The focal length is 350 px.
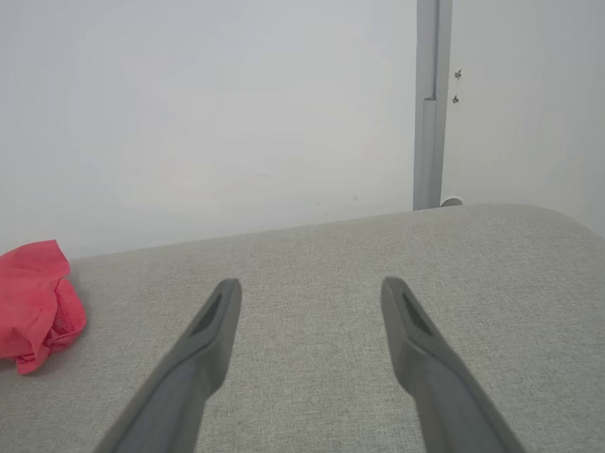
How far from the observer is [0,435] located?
0.235 m

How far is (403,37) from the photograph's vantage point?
0.498 m

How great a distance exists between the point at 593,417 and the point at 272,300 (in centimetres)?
24.0

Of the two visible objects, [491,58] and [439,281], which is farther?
[491,58]

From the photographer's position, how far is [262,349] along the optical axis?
27.0 cm

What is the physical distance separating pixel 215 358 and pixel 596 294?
343mm

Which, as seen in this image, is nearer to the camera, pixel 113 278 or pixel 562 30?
pixel 113 278

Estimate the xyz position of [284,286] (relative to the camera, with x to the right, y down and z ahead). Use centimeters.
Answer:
(-1.7, 5.8, 33.4)

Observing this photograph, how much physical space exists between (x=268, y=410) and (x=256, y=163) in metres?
0.425

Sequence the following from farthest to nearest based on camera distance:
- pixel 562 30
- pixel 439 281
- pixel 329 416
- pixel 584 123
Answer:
1. pixel 584 123
2. pixel 562 30
3. pixel 439 281
4. pixel 329 416

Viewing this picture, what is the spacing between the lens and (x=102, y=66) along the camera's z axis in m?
0.489

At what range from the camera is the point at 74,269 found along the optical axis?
435 mm

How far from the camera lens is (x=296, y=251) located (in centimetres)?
39.2

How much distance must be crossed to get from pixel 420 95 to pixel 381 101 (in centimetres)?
7.4

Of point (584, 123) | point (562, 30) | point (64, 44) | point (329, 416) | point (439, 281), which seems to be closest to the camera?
point (329, 416)

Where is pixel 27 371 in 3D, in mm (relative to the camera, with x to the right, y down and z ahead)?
(-224, 118, 274)

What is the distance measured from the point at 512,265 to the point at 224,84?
44.5 cm

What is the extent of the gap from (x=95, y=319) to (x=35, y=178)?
1.245ft

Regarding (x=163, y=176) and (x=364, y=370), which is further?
(x=163, y=176)

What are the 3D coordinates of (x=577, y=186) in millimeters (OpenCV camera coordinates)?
(572, -83, 706)

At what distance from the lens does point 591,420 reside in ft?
0.654

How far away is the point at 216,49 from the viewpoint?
49.0cm

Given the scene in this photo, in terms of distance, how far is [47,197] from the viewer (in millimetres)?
582
